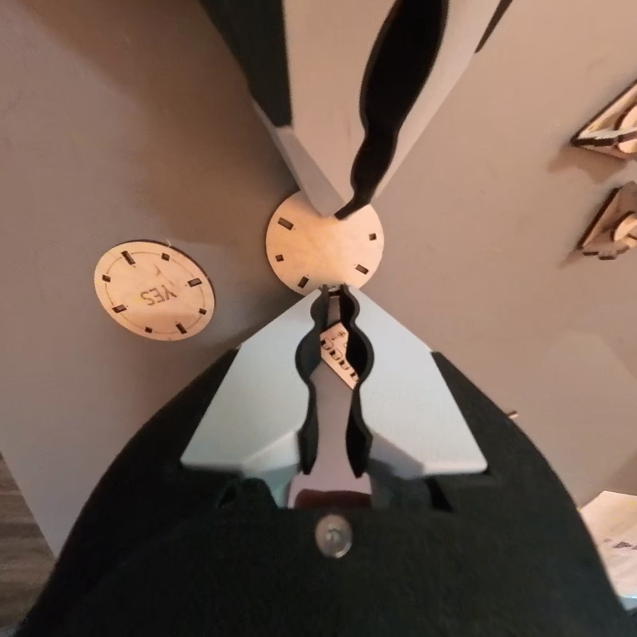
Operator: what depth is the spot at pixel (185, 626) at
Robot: 0.042m.
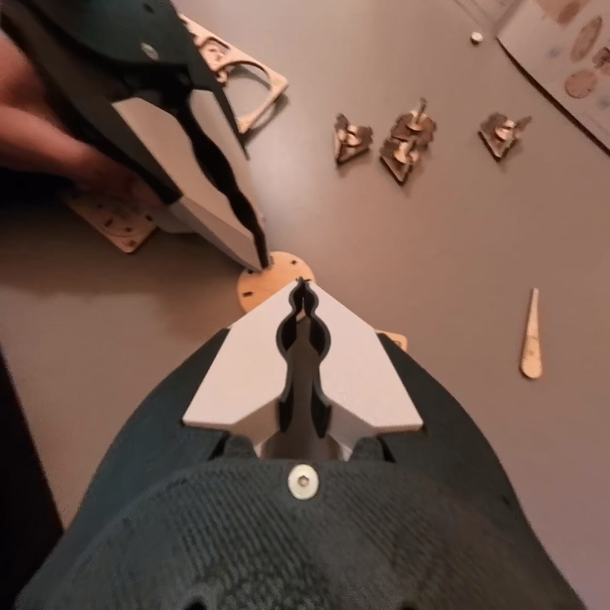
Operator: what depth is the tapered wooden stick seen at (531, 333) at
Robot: 0.167m.
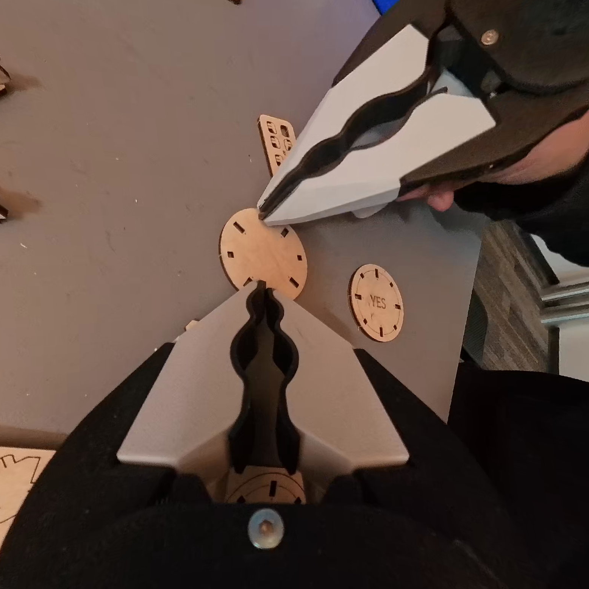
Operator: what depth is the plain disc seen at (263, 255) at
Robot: 0.161m.
